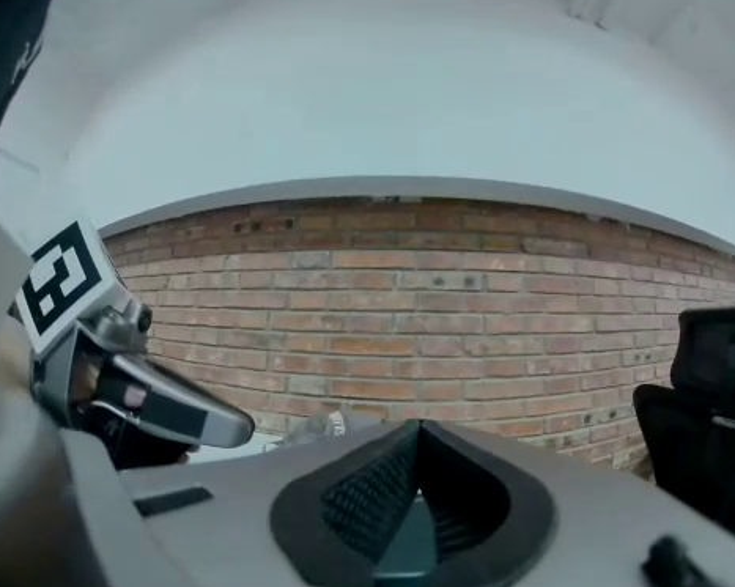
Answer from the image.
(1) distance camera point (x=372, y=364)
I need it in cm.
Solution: 62.4 centimetres
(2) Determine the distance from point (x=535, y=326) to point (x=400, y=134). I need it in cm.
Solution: 64.1 centimetres
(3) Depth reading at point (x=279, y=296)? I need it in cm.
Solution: 70.7 centimetres
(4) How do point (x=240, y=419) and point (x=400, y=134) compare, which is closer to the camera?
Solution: point (x=240, y=419)
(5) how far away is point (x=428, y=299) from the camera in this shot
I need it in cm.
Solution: 62.0 centimetres
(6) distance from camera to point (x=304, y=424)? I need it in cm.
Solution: 58.0 centimetres
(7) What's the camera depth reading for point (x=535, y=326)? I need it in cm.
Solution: 54.9 centimetres
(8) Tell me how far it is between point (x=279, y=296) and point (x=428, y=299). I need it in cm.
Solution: 43.2 centimetres
